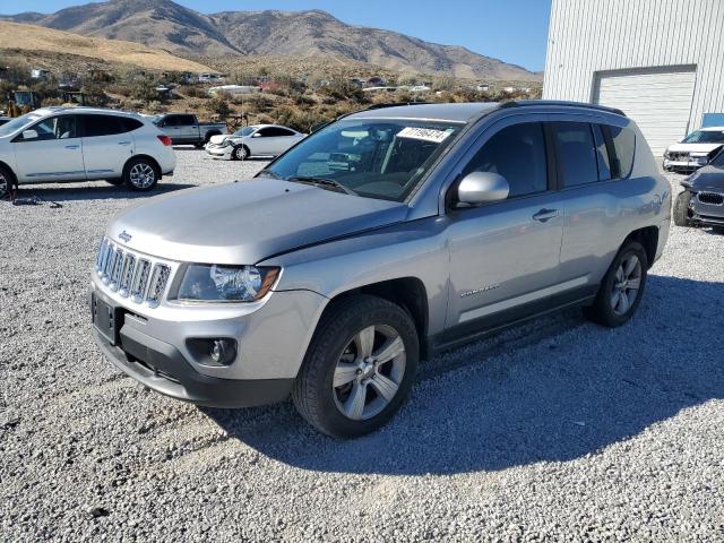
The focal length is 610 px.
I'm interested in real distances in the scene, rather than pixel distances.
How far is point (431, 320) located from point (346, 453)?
3.04 ft

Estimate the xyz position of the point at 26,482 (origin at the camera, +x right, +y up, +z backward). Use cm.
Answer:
(-166, -104, -302)

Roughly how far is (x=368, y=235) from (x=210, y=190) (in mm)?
1355

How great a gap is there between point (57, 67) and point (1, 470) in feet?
233

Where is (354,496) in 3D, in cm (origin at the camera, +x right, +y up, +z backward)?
(-4, -110, -300)

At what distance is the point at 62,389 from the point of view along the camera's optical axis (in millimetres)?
3969

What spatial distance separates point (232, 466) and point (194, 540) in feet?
1.83

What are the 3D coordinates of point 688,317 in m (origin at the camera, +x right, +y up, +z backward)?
(3.04, -0.43, -5.70)

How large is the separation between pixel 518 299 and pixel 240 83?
65.9 m

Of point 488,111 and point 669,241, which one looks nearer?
point 488,111

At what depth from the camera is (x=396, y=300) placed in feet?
12.2

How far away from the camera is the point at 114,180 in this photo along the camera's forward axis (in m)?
13.1

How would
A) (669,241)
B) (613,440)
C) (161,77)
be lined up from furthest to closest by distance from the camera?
(161,77) > (669,241) > (613,440)

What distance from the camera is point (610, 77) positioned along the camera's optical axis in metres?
26.0

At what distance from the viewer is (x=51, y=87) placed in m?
45.8

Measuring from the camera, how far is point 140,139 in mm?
13062

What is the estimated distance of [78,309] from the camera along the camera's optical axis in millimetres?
5469

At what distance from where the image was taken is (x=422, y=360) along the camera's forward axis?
3.85 meters

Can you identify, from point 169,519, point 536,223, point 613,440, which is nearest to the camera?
point 169,519

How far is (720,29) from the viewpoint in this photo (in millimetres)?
22656

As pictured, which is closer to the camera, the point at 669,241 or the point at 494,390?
the point at 494,390

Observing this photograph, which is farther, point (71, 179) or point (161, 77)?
point (161, 77)

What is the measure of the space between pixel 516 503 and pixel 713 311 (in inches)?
157
